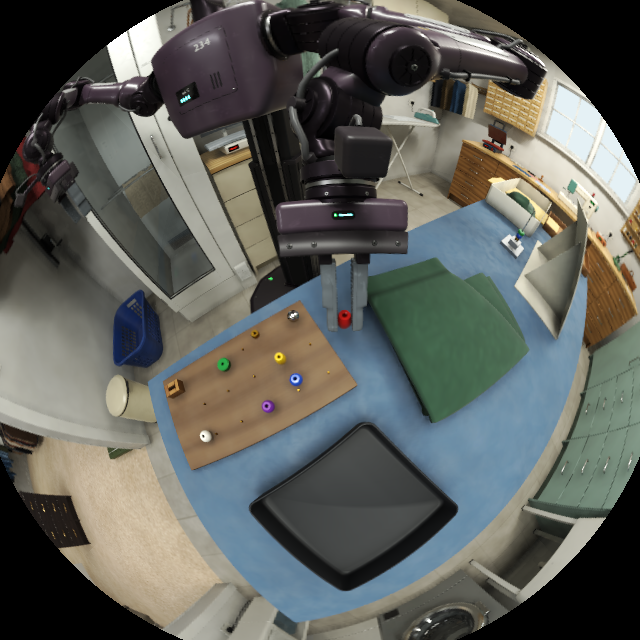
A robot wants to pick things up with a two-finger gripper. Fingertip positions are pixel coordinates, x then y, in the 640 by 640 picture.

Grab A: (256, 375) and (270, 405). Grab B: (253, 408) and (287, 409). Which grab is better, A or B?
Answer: B

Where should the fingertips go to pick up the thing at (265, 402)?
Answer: [[258, 407], [282, 406]]

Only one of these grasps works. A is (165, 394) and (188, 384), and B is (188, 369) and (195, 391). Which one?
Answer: A

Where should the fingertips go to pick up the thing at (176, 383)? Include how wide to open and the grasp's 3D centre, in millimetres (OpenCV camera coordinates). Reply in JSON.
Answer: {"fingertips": [[173, 378], [179, 400]], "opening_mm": 45, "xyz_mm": [-261, 126, 305]}

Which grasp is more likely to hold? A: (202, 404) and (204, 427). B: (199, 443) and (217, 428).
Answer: B

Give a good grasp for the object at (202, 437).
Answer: [[207, 424], [210, 447]]

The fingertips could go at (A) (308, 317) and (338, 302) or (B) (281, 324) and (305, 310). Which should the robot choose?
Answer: B

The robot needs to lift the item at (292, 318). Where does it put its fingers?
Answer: [[283, 322], [304, 314]]

